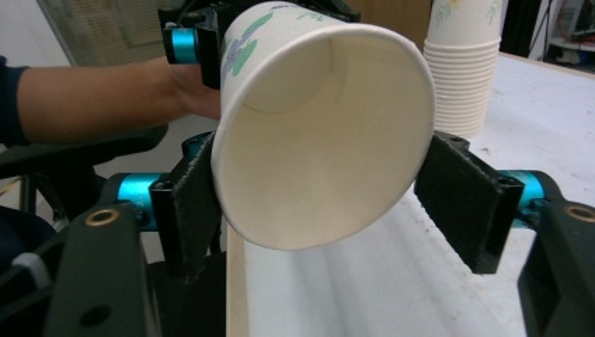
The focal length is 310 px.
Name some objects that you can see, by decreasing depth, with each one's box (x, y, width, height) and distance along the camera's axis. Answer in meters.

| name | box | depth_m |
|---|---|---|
| black chair | [0, 125, 168, 95] | 0.407 |
| stack of paper cups | [424, 0, 78, 136] | 0.296 |

